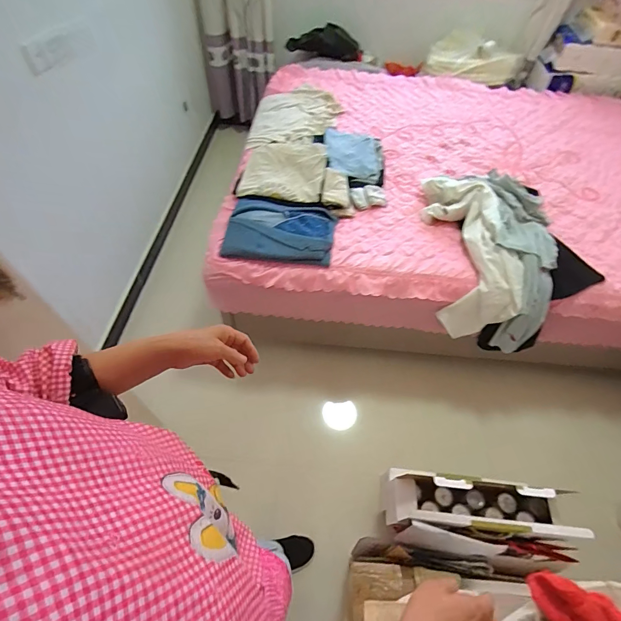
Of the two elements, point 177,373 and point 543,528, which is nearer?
point 543,528

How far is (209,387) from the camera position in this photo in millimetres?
1697

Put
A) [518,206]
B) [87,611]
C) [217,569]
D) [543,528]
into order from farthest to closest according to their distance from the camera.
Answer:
[518,206], [543,528], [217,569], [87,611]

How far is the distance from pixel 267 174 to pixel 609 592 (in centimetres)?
140.9

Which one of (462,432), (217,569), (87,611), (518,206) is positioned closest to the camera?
(87,611)

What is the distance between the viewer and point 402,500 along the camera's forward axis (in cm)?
105.5

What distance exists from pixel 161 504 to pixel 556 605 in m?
0.54

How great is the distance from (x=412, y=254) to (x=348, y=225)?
26.4 centimetres

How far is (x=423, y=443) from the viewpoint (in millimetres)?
1690

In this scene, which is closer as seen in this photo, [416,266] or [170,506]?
[170,506]

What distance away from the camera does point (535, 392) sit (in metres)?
1.67

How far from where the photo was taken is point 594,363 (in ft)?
5.12

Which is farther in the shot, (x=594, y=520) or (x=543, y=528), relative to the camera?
(x=594, y=520)

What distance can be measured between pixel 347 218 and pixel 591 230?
0.97m

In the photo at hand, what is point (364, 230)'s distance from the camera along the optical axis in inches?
52.64

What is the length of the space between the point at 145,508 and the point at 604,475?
192.3 centimetres

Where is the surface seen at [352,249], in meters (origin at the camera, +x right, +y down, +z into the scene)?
(0.147, -0.216, 1.265)

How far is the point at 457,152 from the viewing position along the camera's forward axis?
1.73 metres

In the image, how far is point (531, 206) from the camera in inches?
50.07

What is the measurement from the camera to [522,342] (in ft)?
4.28

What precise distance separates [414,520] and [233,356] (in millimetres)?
722

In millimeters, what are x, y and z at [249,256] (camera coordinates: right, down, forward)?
(-209, -185, 1223)

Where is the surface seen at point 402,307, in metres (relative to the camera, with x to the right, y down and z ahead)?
(0.329, -0.011, 1.281)
